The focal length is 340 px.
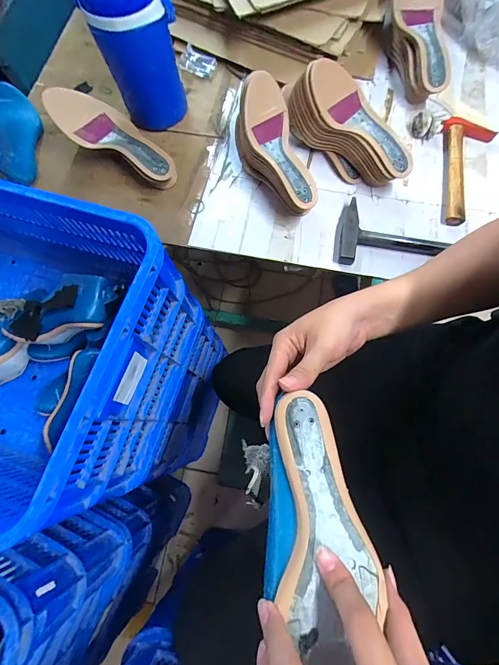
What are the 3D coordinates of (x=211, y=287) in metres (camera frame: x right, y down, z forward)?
(-0.155, -0.192, 1.422)

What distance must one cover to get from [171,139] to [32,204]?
31.0 cm

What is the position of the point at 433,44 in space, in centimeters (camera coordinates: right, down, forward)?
(35.2, -55.0, 60.0)

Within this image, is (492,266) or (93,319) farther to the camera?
(93,319)

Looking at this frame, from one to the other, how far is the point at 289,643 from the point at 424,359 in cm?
33.4

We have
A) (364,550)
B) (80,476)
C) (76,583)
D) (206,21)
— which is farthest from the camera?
(206,21)

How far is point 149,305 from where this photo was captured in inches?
20.29

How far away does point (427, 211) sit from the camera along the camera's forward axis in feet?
1.952

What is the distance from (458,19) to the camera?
708 mm

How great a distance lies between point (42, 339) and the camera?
0.655 metres

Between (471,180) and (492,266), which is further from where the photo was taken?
(471,180)

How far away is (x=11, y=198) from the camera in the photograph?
52.2 cm

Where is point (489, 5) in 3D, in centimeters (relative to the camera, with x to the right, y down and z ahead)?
(48.6, -66.3, 62.8)

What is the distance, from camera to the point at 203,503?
48.92 inches

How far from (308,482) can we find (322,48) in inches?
31.13

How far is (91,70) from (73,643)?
3.723ft

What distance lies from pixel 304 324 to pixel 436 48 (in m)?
0.655

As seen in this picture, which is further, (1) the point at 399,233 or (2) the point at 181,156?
(2) the point at 181,156

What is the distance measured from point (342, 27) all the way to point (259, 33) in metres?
0.173

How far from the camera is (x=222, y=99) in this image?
0.713 m

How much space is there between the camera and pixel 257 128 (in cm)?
55.1

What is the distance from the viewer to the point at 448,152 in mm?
589

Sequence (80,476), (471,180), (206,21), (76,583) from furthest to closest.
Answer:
(206,21), (471,180), (76,583), (80,476)
